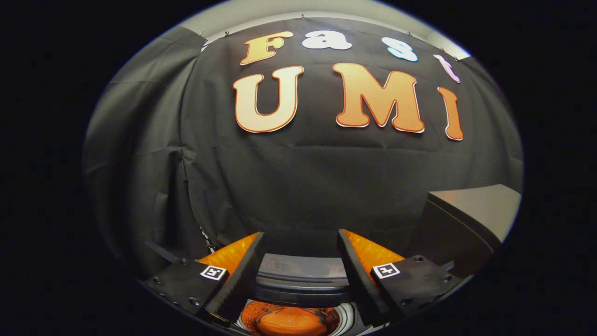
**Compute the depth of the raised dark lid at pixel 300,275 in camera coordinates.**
24.7 cm

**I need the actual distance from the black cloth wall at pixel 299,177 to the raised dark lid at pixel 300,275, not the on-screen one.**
32.8 cm

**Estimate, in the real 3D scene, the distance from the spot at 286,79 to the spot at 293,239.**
67.6 cm

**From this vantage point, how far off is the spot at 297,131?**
45.7 cm

